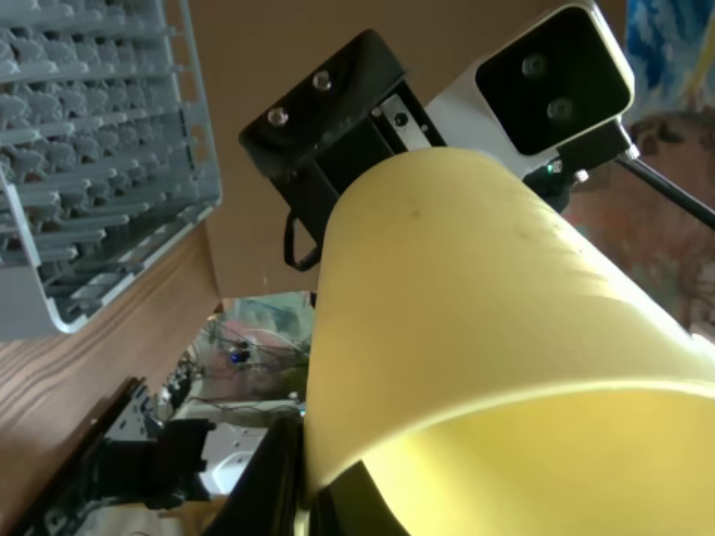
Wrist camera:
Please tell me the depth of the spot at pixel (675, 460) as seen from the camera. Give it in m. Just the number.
0.092
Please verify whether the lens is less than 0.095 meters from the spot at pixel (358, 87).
No.
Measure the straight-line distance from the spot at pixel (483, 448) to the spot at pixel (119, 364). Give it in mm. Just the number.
632
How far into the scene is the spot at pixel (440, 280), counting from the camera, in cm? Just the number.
7.9
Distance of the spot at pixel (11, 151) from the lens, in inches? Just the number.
17.4
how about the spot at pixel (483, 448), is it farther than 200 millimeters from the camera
No.
